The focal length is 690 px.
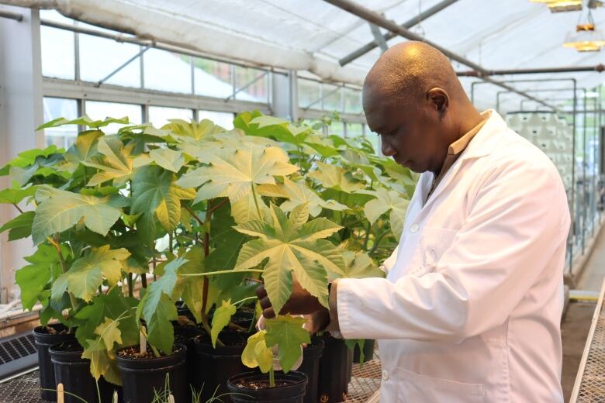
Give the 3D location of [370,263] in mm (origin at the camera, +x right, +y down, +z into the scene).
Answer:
(153, 139, 1560)

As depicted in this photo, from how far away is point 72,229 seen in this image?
180cm

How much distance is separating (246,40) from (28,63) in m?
1.70

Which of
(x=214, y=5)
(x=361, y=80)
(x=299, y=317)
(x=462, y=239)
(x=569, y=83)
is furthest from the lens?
(x=569, y=83)

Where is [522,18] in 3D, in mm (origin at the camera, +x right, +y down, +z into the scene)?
(2950, -2461, 9266)

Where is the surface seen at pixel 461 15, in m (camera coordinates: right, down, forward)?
(1.77, -2.07, 7.67)

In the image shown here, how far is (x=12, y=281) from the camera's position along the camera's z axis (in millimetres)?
3809

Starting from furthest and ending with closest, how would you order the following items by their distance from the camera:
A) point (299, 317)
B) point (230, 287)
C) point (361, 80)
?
point (361, 80)
point (230, 287)
point (299, 317)

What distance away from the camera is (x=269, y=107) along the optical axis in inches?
283

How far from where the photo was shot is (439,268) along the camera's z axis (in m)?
1.13

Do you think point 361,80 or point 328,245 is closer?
point 328,245

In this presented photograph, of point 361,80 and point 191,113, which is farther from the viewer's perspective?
point 361,80

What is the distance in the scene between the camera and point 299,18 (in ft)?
17.9

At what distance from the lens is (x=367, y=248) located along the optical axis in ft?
7.05

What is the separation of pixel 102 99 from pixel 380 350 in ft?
12.2

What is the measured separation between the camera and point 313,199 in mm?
1722

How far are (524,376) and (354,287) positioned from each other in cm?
34

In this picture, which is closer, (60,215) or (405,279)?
(405,279)

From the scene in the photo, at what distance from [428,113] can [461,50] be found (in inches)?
312

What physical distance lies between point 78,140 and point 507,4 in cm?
722

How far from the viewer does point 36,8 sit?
11.1 ft

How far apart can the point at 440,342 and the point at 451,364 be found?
0.04 m

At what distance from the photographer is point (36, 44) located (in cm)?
388
